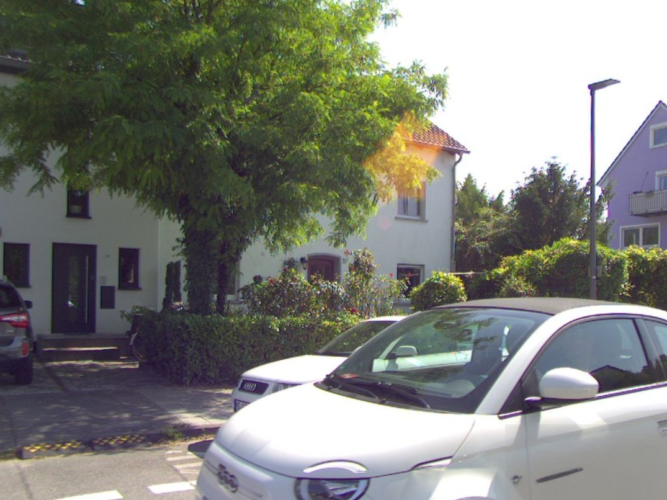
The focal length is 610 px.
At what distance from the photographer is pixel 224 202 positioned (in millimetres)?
12227

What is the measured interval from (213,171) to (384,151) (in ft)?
9.87

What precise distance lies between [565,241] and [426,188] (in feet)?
19.8

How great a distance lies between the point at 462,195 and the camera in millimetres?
23781

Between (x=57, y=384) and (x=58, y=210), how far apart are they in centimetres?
734

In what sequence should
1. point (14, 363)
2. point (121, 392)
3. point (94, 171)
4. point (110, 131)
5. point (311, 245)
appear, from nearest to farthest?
point (121, 392)
point (110, 131)
point (14, 363)
point (94, 171)
point (311, 245)

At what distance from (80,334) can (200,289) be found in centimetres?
365

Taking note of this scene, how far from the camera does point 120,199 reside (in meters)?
15.5

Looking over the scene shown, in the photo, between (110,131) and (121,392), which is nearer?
(121,392)

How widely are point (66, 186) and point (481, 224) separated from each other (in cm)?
1343

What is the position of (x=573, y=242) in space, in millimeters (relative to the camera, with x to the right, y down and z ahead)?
(6197, -162, 15982)

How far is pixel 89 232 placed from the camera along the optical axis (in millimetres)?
15271

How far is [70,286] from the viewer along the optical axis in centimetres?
1498

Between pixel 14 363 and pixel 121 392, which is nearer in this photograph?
pixel 121 392

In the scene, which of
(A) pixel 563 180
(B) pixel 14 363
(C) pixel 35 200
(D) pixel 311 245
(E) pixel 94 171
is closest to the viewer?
(B) pixel 14 363

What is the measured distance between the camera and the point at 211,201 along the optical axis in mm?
11245

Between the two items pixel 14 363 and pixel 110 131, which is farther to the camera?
pixel 14 363

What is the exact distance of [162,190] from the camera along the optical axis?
10.9 metres

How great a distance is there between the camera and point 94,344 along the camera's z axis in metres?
13.3

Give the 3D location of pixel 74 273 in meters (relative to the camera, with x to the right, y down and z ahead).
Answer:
(-6.40, 0.58, 15.01)

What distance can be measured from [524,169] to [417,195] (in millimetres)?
3871

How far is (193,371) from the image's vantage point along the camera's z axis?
403 inches

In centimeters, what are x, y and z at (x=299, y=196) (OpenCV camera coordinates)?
(-69, -102, 1249)
